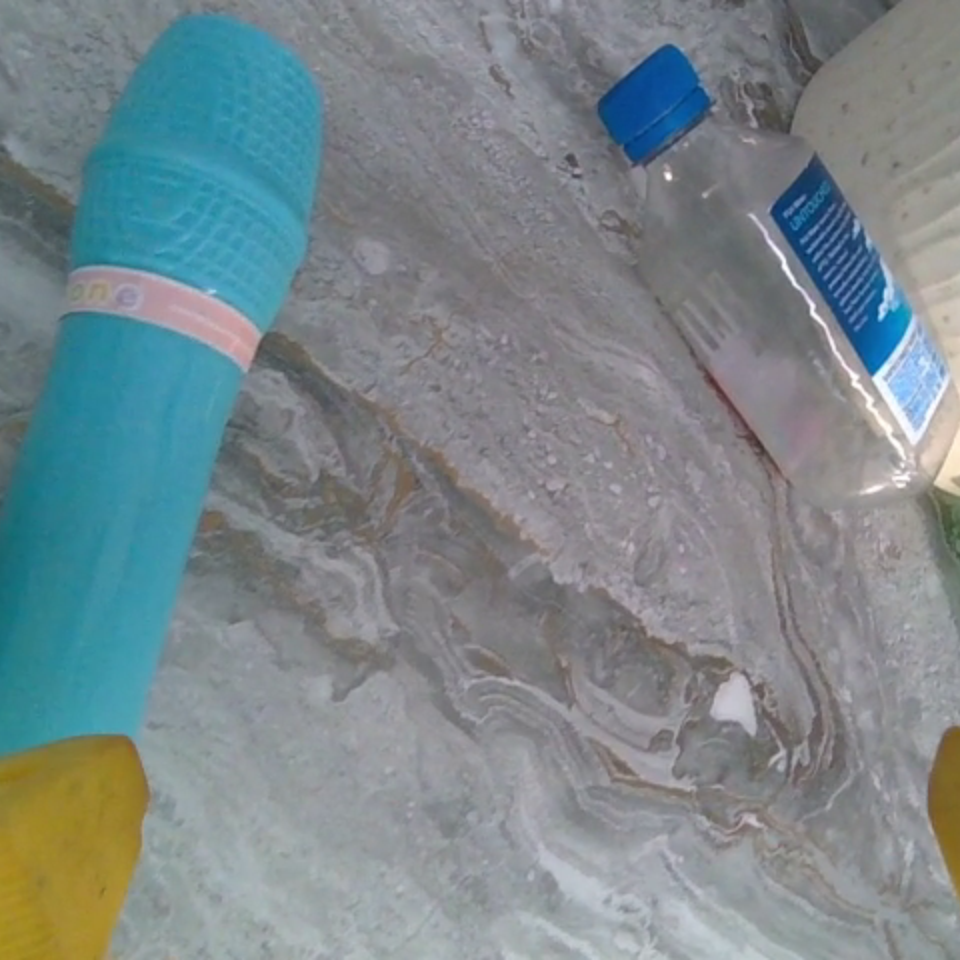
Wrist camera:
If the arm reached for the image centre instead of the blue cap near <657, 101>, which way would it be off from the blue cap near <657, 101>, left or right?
Left.
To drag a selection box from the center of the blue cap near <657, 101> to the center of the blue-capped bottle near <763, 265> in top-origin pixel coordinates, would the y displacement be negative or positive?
Positive.
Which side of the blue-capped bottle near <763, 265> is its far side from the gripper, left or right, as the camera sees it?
Right.
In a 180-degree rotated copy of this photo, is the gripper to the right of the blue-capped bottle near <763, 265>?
Yes.
